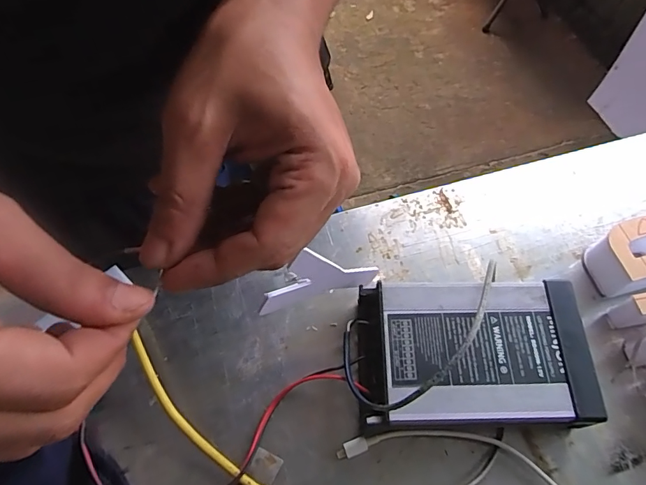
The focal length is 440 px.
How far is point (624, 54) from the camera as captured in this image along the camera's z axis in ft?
5.273

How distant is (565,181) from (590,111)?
1.469m

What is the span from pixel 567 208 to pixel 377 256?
0.219 meters

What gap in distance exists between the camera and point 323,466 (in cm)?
34.6

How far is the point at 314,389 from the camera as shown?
0.372 metres

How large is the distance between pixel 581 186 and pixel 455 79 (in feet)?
4.650

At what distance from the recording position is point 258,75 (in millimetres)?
174

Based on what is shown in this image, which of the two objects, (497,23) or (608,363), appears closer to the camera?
(608,363)

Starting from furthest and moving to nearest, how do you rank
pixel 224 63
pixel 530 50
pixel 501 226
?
pixel 530 50
pixel 501 226
pixel 224 63

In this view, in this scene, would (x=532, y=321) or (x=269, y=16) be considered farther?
(x=532, y=321)

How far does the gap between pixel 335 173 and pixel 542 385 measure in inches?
10.04

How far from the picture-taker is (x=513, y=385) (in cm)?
32.2

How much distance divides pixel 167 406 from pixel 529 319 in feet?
0.950

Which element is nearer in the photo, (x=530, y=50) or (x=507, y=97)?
(x=507, y=97)

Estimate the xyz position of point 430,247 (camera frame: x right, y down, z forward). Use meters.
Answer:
(0.108, 0.005, 0.438)

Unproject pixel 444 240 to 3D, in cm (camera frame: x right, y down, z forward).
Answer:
(12.4, -0.2, 44.0)

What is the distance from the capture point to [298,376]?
377 mm

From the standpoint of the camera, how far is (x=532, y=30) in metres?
1.943

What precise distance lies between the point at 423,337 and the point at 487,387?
59 mm

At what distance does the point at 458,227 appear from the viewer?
446 millimetres

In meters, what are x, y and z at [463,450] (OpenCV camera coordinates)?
(0.113, 0.165, 0.346)

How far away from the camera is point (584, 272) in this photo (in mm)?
420

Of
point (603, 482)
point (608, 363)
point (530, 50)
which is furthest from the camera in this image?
point (530, 50)
